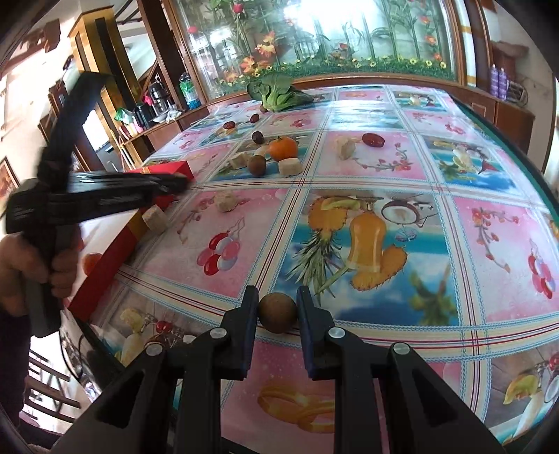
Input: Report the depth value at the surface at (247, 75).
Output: Roughly 1140 mm from the viewpoint.
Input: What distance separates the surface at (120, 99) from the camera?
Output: Approximately 1372 mm.
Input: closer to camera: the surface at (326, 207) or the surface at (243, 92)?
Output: Looks like the surface at (326, 207).
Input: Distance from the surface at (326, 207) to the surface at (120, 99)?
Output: It's about 2398 mm.
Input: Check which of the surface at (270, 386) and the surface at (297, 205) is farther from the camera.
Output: It's the surface at (297, 205).
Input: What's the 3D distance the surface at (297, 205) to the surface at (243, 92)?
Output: Roughly 1383 mm.
